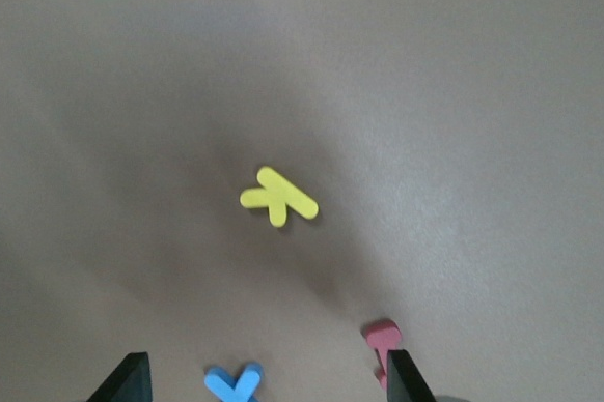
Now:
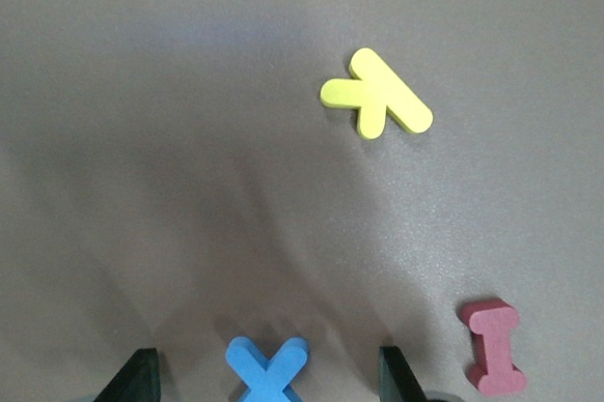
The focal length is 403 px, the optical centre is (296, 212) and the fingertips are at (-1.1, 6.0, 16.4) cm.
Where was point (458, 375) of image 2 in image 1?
[371, 379]
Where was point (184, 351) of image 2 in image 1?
[172, 381]
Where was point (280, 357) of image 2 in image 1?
[243, 378]
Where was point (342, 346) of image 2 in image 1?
[286, 365]
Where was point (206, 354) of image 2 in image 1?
[190, 382]
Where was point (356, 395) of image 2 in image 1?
[302, 399]
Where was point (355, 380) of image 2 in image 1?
[300, 389]
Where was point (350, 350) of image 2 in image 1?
[292, 367]
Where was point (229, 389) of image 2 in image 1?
out of view
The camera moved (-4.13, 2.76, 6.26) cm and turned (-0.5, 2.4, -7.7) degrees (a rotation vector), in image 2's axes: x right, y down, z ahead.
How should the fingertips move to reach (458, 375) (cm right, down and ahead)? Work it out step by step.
In image 1: (371, 379)
Lens distortion: small
Without the rotation = (371, 379) rotated by (0.5, -2.4, 7.7) degrees = (331, 381)
Shift in x = 331 - 458 = -127 px
Pixels from centre = 331 - 296 = 35 px
Depth = (focal length × move right - pixels from centre × move ahead) / shift = (403 × (-4.13) - 35 × 6.26) / (-127) = (-1664.39 - 219.1) / (-127) = -1883.49 / (-127) = 14.8 cm
Right of the camera = (x - centre x) × depth / focal length = (458 - 296) × 14.8 / 403 = 5.9 cm
Down from the camera = (y - centre y) × depth / focal length = (375 - 212) × 14.8 / 403 = 6.0 cm
From the fingertips = (right, down, depth) - fingertips = (5.9, 6.0, 14.8) - (-1.1, 6.0, 16.4) = (7.0, 0.0, -1.6) cm
Is that point where the fingertips would close? no
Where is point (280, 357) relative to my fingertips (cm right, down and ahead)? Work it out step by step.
In image 1: (243, 378)
Lens distortion: small
Without the rotation = (243, 378) rotated by (0.5, -2.4, 7.7) degrees = (204, 365)
Shift in x = 204 - 280 = -76 px
Pixels from centre = 204 - 296 = -92 px
Depth = (focal length × move right - pixels from centre × move ahead) / shift = (403 × (-4.13) - (-92) × 6.26) / (-76) = (-1664.39 - (-575.92)) / (-76) = -1088.47 / (-76) = 14.3 cm
Right of the camera = (x - centre x) × depth / focal length = (280 - 296) × 14.3 / 403 = -0.6 cm
Down from the camera = (y - centre y) × depth / focal length = (357 - 212) × 14.3 / 403 = 5.1 cm
From the fingertips = (right, down, depth) - fingertips = (-0.6, 5.1, 14.3) - (-1.1, 6.0, 16.4) = (0.5, -0.9, -2.1) cm
Is that point where the fingertips would close? maybe
